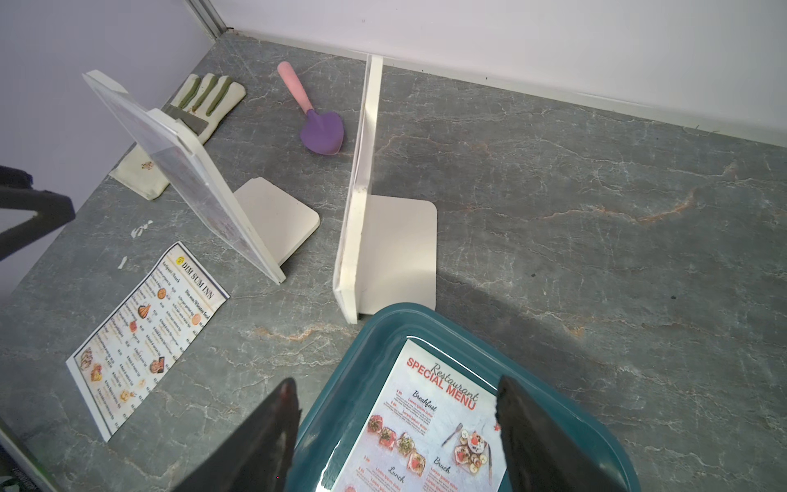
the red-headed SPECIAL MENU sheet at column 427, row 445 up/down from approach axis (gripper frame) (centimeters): down by 22
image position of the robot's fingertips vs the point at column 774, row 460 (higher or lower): higher
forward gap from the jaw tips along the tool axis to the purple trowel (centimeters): 41
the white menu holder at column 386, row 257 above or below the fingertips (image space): above
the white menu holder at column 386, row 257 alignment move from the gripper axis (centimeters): left by 1; down by 10
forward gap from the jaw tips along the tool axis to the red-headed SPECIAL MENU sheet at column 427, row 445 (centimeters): 10
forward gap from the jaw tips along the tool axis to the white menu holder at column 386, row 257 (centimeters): 26
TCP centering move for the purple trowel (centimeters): left by 13; up by 3
